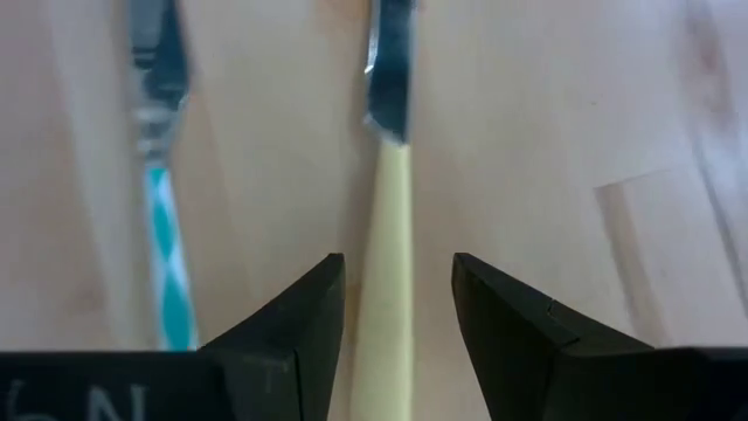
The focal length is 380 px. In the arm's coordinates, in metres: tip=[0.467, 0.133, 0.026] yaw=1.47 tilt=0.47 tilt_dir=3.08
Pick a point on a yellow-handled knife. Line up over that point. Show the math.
Yellow-handled knife: pixel (392, 222)
Going straight down, the gripper lands at: (402, 267)
Offset right in the image: about -0.004 m
Offset up in the image: about 0.016 m
Image right, in the arm's axes = (cos(yaw), sin(yaw)) = (cos(1.47), sin(1.47)) = (0.101, 0.995)
Image up, in the arm's axes = (-sin(yaw), cos(yaw)) = (-0.995, 0.101)
Move = offset right * image right + offset up * image up = -0.004 * (0.101, 0.995) + 0.016 * (-0.995, 0.101) = (-0.016, -0.002) m
New position = tip + move = (0.467, 0.133) + (-0.016, -0.002) = (0.451, 0.131) m
Distance to move = sqrt((-0.016)^2 + (-0.002)^2) = 0.016 m
Already lined up (within 0.02 m)? 0.016 < 0.02, so yes
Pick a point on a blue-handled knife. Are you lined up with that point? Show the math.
Blue-handled knife: pixel (167, 253)
Going straight down, the gripper lands at: (402, 267)
Offset right in the image: about -0.079 m
Offset up in the image: about 0.005 m
Image right, in the arm's axes = (cos(yaw), sin(yaw)) = (cos(1.47), sin(1.47)) = (0.101, 0.995)
Image up, in the arm's axes = (-sin(yaw), cos(yaw)) = (-0.995, 0.101)
Move = offset right * image right + offset up * image up = -0.079 * (0.101, 0.995) + 0.005 * (-0.995, 0.101) = (-0.013, -0.078) m
New position = tip + move = (0.467, 0.133) + (-0.013, -0.078) = (0.454, 0.055) m
Distance to move = sqrt((-0.013)^2 + (-0.078)^2) = 0.079 m
Lined up (within 0.02 m)? 0.079 >= 0.02, so no
